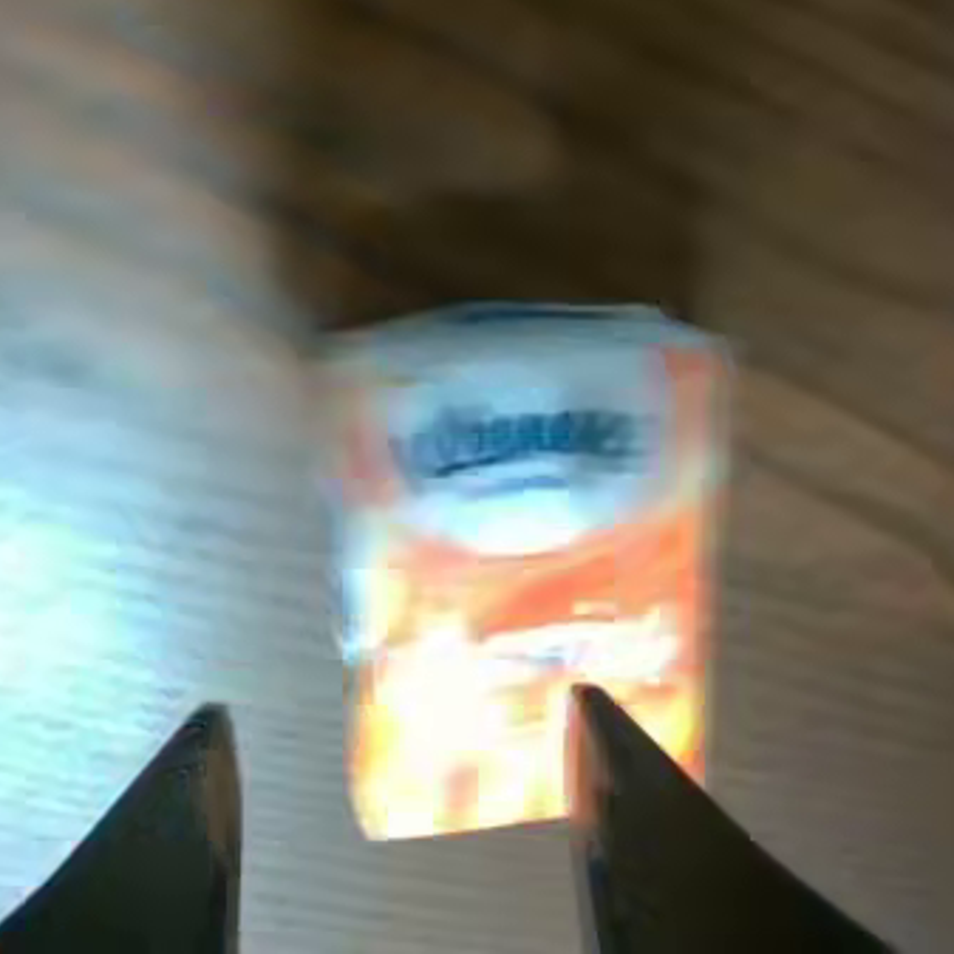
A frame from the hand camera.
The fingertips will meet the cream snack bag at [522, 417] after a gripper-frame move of 0.02m right, 0.03m up and 0.03m forward.
